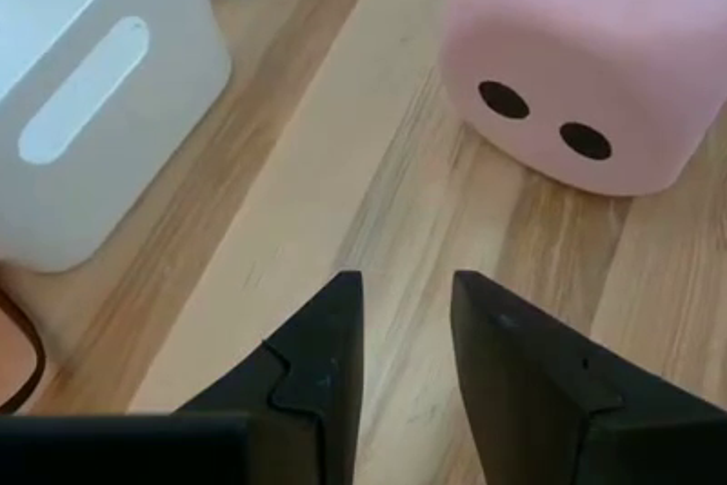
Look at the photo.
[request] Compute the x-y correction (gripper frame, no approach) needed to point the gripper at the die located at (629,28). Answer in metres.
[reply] Right by 0.053 m / up by 0.046 m.
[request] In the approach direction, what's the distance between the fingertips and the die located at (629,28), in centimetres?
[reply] 4.7 cm.
